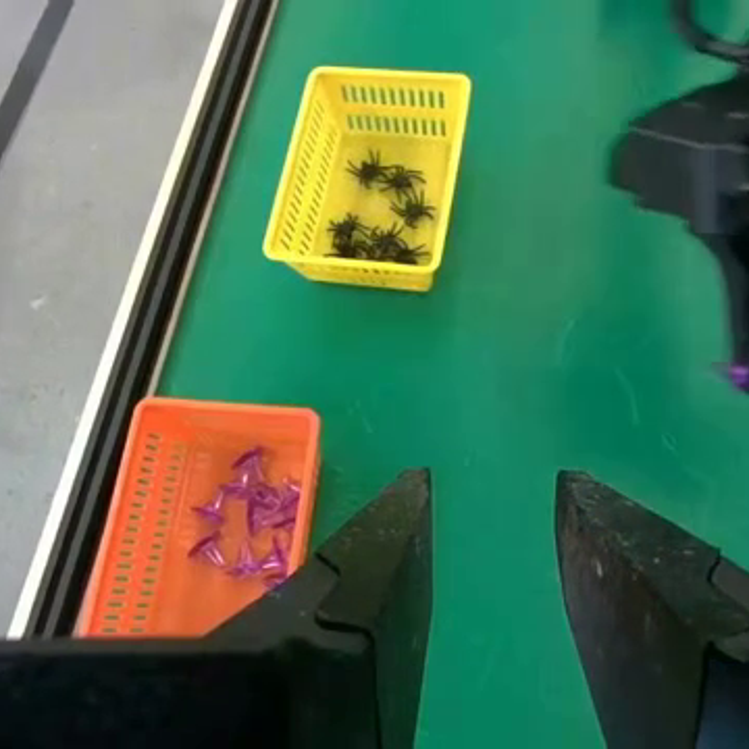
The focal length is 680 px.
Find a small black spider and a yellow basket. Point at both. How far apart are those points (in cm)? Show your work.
Small black spider: pixel (398, 179), depth ≈ 49.5 cm
Yellow basket: pixel (390, 113), depth ≈ 49.0 cm
Difference in the image plane ≈ 4.8 cm
Depth difference = 49.5 - 49.0 = 0.5 cm
Total distance = √(difference in the image plane² + depth difference²) = √(4.8² + 0.5²) = 4.8 cm
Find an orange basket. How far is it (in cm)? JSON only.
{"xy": [159, 593], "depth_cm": 41.0}
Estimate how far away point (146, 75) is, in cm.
164.0
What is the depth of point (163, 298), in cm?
47.9
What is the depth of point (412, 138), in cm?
50.5
